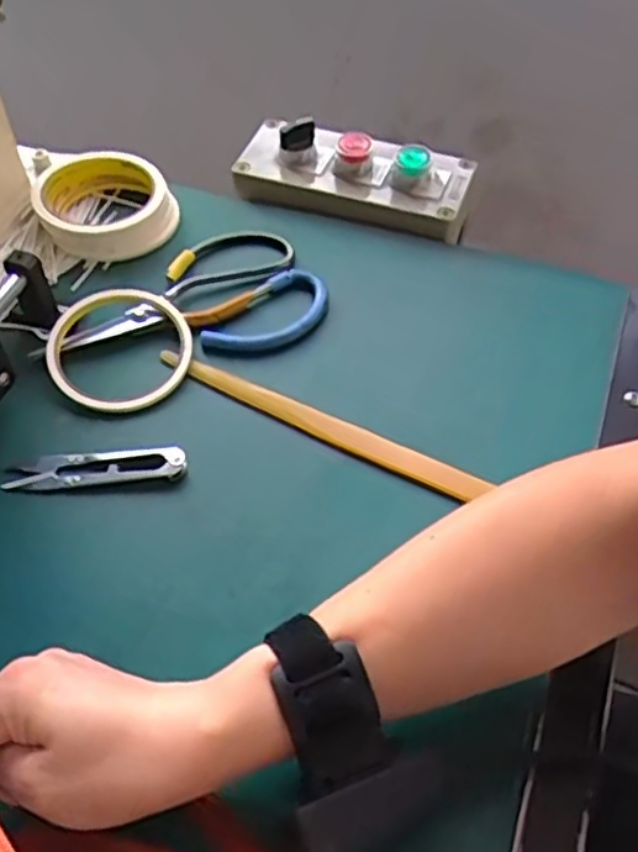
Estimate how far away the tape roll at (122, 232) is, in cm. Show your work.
Edges: (32, 206), (179, 207)
Actual span across the view ≈ 10.7 cm
Apparent span = sqrt((179 - 32)^2 + (207 - 206)^2) = 147 px
Focal length ≈ 780 px
Depth = focal length * actual span / apparent span = 780 * 10.7 / 147 = 56.8 cm
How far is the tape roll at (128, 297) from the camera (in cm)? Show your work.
Edges: (44, 351), (193, 351)
Actual span across the view ≈ 9.3 cm
Apparent span = 193 - 44 = 149 px
Depth = focal length * actual span / apparent span = 780 * 9.3 / 149 = 48.7 cm
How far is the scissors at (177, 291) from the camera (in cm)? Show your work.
Edges: (66, 338), (321, 317)
Actual span across the view ≈ 17.3 cm
Apparent span = sqrt((321 - 66)^2 + (338 - 317)^2) = 256 px
Depth = focal length * actual span / apparent span = 780 * 17.3 / 256 = 52.7 cm
